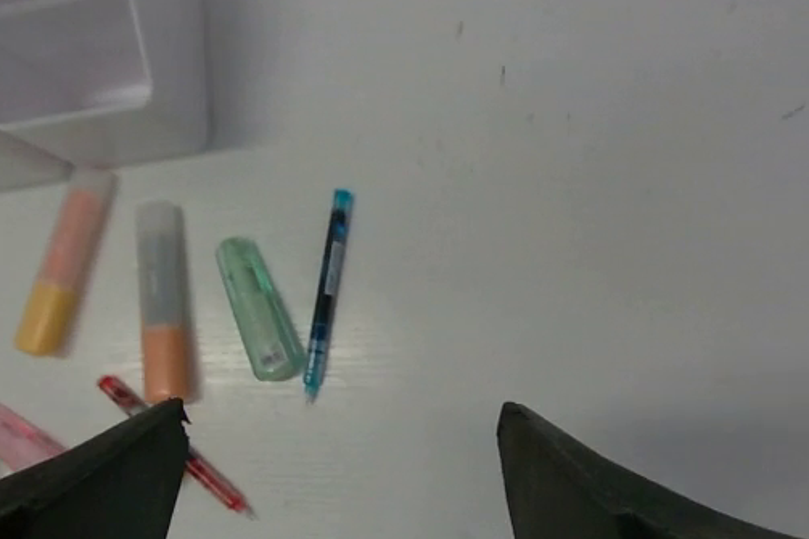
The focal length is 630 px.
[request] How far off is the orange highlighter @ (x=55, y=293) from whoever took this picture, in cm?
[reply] 37.1 cm or so.
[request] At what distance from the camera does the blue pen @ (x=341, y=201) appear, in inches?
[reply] Approximately 13.9 in.
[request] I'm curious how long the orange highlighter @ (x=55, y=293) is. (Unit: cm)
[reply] I'd guess 11.6 cm.
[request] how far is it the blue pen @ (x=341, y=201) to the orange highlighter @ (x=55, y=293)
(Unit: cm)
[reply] The distance is about 17.8 cm.
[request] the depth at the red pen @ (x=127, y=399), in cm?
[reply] It's roughly 36.9 cm from the lens.
